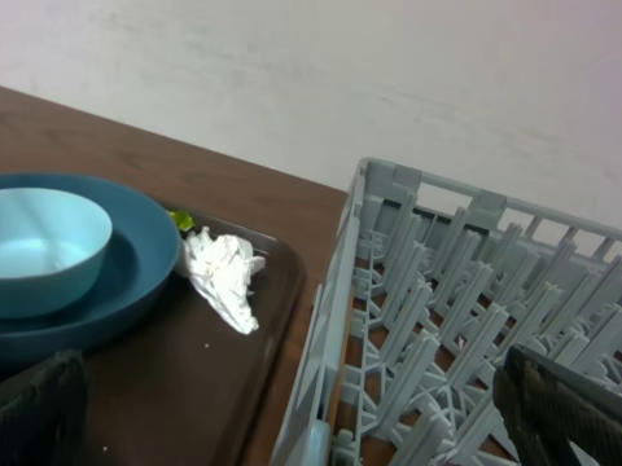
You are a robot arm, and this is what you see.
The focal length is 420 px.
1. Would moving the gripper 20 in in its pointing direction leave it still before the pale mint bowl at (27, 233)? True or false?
False
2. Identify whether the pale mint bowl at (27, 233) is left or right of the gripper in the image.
Relative to my fingers, the pale mint bowl at (27, 233) is on my left.
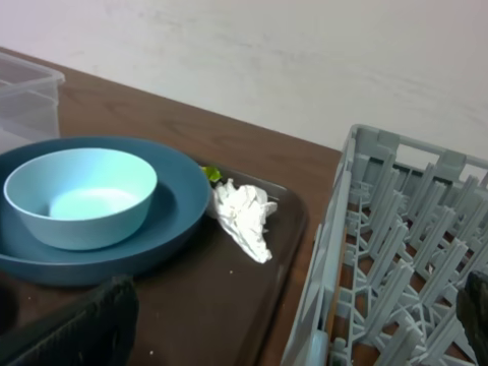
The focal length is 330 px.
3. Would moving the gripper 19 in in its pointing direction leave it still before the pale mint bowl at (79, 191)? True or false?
False
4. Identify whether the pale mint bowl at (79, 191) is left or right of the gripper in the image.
Relative to my fingers, the pale mint bowl at (79, 191) is on my left.
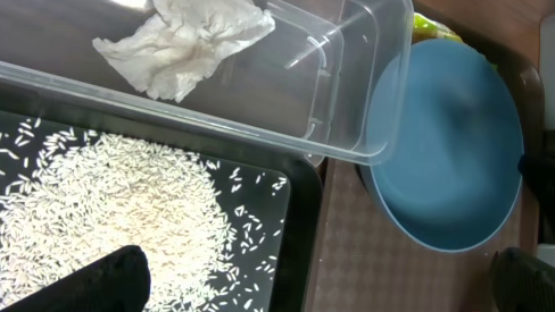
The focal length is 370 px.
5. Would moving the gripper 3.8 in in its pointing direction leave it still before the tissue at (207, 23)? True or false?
True
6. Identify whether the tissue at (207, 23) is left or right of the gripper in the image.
Relative to my fingers, the tissue at (207, 23) is on my left.
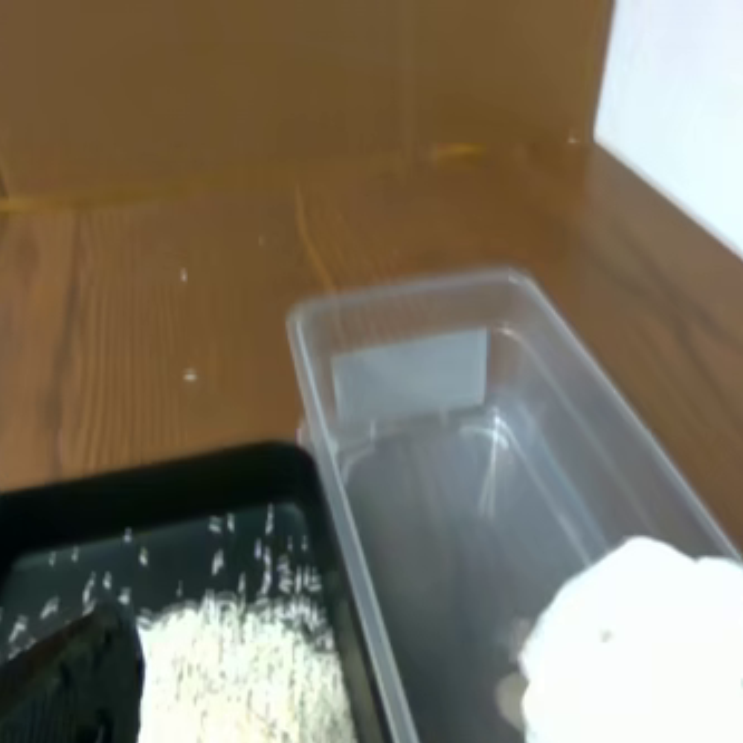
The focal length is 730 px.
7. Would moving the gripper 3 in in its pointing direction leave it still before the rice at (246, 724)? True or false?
True
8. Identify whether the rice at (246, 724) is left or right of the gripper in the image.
Relative to my fingers, the rice at (246, 724) is on my left.
